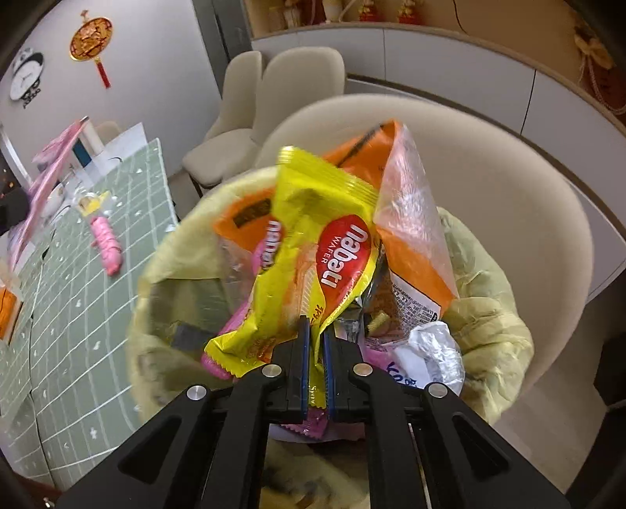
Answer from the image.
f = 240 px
Prompt: the camera and the yellow wrapper located at 313,251 more than 4 cm apart?
Response: Yes

